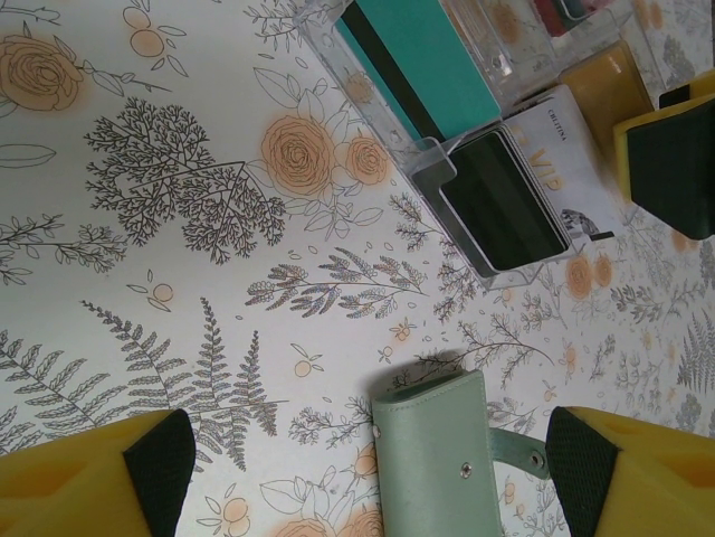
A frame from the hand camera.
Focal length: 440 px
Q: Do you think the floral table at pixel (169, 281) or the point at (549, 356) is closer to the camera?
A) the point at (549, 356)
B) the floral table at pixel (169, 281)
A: B
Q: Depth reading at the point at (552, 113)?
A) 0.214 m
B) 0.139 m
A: A
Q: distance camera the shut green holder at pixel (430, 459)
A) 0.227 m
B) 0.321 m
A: A
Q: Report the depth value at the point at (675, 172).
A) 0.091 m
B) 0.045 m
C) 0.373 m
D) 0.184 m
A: D
